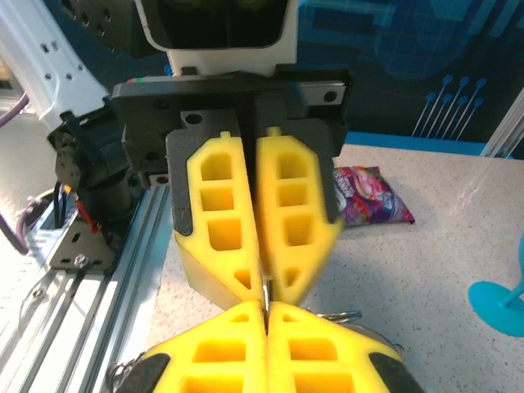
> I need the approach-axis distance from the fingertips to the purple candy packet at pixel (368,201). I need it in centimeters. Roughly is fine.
36 centimeters.
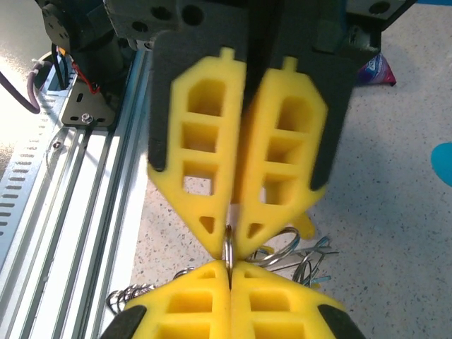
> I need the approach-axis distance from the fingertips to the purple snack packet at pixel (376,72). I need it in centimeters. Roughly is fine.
37 centimeters.
